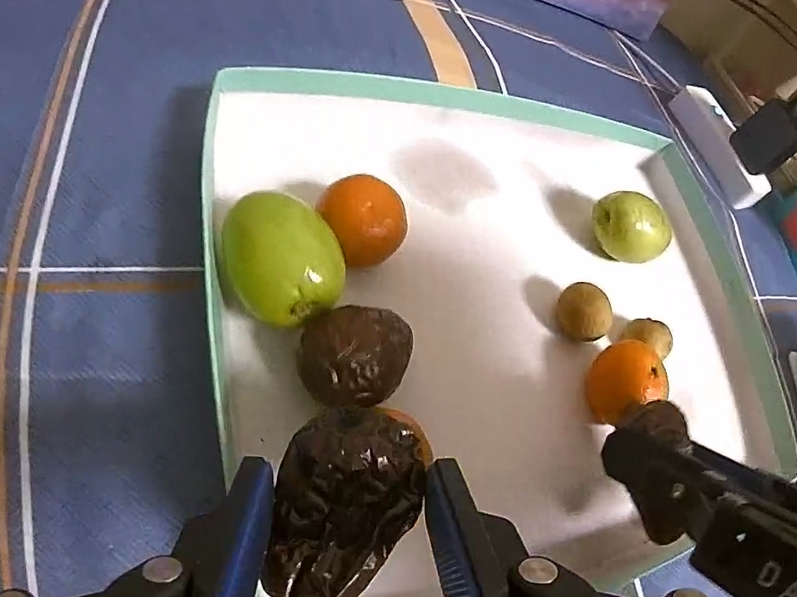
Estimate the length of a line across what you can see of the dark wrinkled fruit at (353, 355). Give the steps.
Actual size ~ 3.7 cm
Endpoints: (296, 355), (410, 355)
Size in the image = 410 - 296 = 114 px
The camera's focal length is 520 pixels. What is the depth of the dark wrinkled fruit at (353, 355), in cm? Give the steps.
Distance = focal length * actual size / size in the image = 520 * 3.7 / 114 = 16.9 cm
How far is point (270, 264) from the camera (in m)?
0.164
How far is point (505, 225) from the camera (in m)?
0.243
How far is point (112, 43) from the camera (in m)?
0.230
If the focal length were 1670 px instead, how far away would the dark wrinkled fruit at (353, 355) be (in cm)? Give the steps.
Distance = focal length * actual size / size in the image = 1670 * 3.7 / 114 = 54.2 cm
